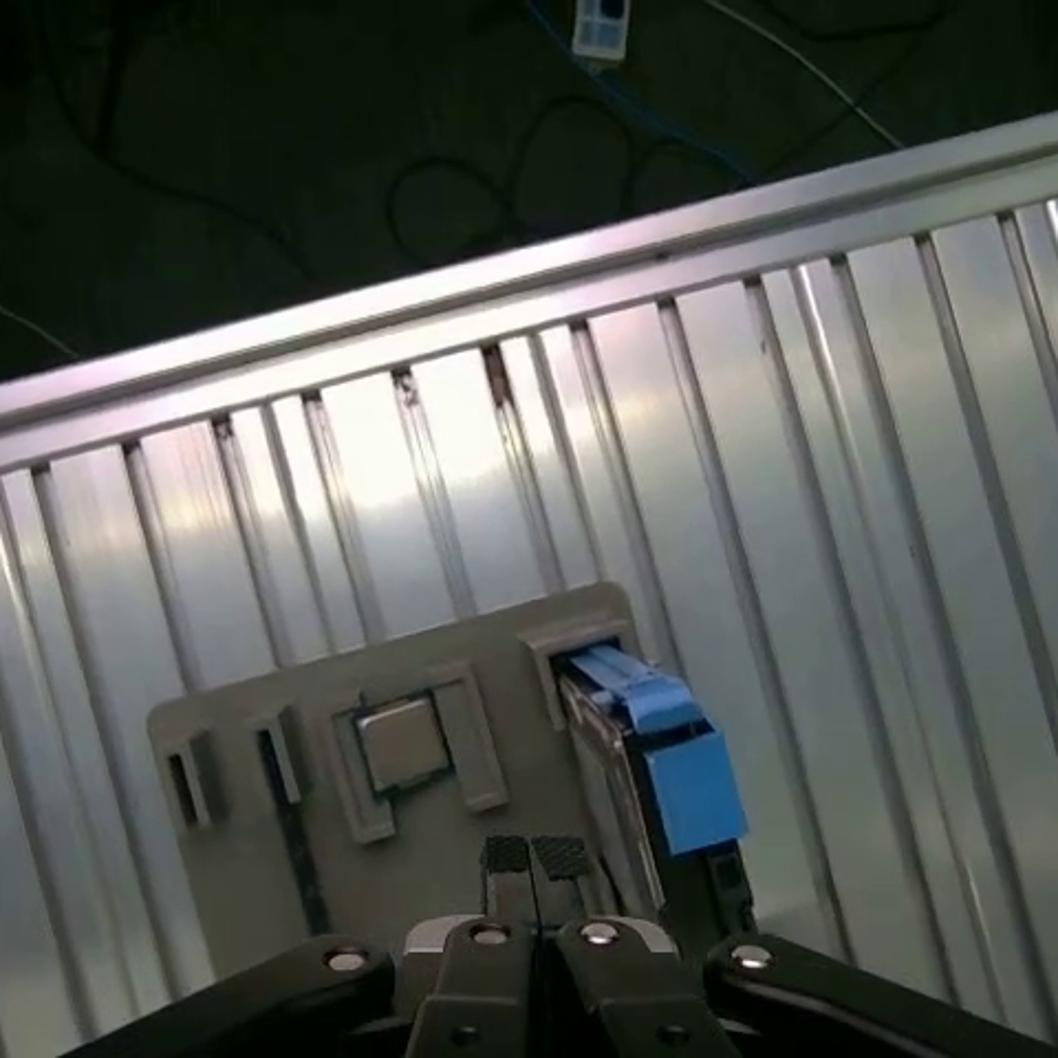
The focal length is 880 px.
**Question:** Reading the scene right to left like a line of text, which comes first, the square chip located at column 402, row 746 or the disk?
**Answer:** The disk

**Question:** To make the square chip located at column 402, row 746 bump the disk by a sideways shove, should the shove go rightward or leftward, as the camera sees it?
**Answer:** Rightward

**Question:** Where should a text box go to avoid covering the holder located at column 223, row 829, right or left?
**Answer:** Right

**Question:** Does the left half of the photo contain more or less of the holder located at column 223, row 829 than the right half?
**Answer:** More

